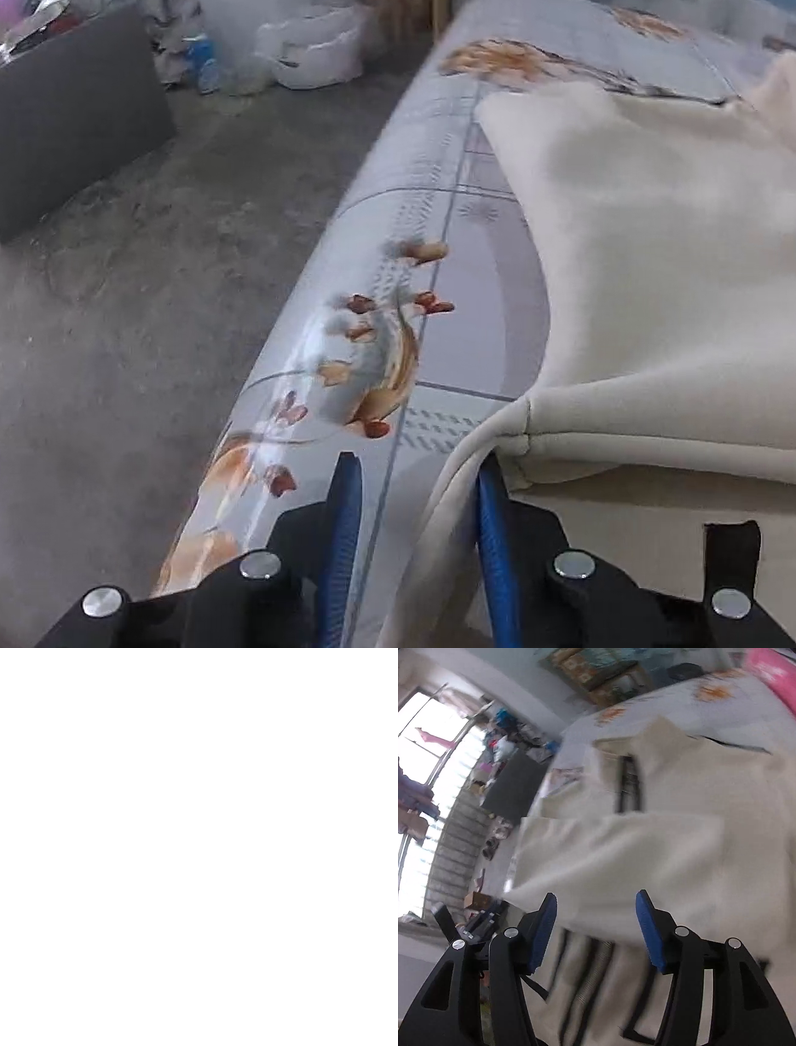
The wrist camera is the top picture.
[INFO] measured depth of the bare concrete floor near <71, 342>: 81.5cm
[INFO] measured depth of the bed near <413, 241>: 19.9cm
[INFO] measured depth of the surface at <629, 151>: 20.6cm
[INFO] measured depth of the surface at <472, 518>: 10.7cm
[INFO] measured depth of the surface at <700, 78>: 33.2cm
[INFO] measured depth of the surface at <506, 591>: 7.3cm
